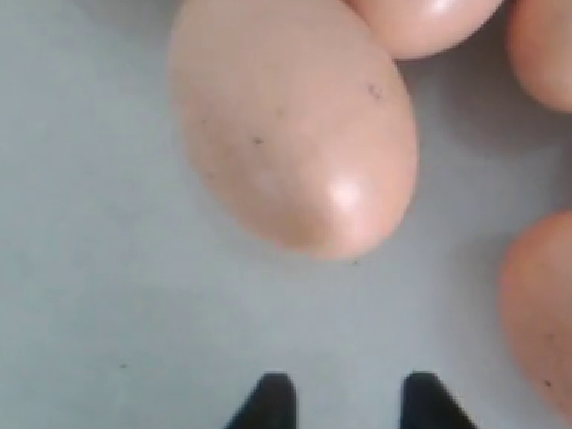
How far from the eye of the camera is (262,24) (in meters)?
0.12

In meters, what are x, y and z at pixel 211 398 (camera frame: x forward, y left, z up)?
(0.106, 0.011, -0.026)

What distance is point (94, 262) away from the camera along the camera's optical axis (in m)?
0.16

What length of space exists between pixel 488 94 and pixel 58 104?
3.85 inches

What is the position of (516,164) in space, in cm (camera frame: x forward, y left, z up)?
(17.2, -5.5, 1.2)

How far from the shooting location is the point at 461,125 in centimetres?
17.2

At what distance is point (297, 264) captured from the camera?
165mm

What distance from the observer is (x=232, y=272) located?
0.16m

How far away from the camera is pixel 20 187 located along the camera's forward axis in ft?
0.53

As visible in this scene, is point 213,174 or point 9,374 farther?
point 9,374

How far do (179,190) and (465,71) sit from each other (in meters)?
0.07

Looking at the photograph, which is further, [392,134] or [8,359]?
[8,359]

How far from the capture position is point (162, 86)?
0.17 metres

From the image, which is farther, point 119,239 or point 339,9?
point 119,239

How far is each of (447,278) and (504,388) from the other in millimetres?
28

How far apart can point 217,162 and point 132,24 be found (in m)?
0.06

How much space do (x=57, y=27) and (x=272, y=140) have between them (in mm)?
72

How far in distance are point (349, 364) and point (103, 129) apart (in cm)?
7.5

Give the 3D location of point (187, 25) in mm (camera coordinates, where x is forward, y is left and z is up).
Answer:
(128, 17, 32)

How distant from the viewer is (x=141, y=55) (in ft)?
0.55

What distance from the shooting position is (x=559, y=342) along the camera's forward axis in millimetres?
125
